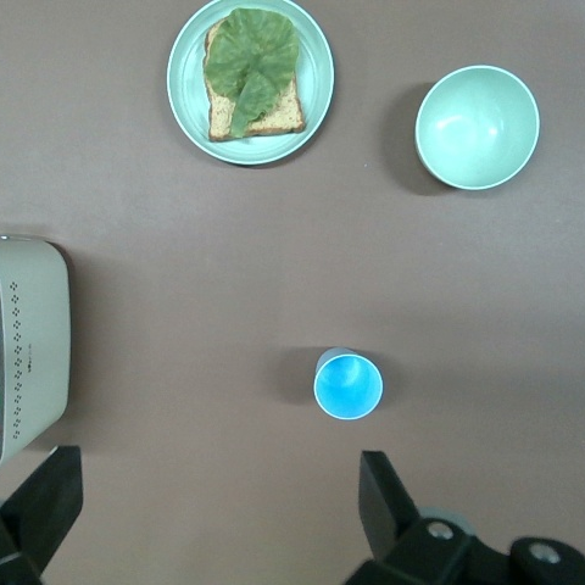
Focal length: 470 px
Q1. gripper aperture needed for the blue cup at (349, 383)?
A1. 0.084 meters

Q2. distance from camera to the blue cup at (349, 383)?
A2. 0.595 meters

